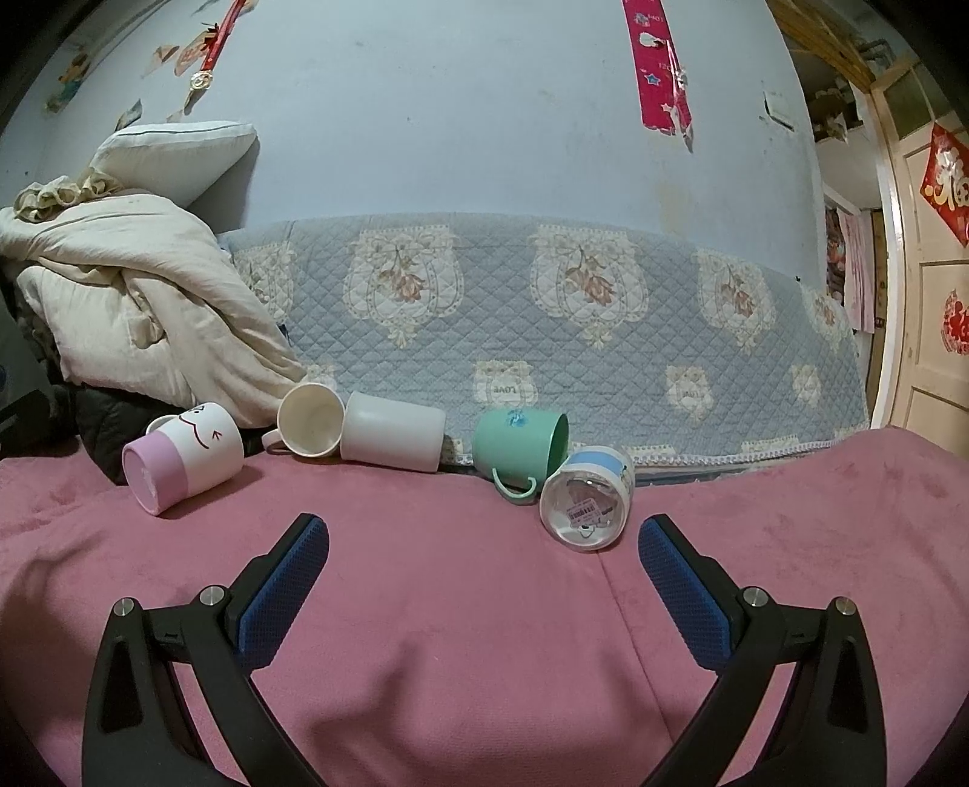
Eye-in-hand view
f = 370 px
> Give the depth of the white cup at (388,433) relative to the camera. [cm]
Roughly 38.7cm.
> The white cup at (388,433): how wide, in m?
Maybe 0.071m.
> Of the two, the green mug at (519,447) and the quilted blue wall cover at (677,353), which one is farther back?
The farther one is the quilted blue wall cover.
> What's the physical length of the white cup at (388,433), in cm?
It's about 10.8cm long.
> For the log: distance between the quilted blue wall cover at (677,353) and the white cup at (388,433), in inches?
It comes to 17.6in.
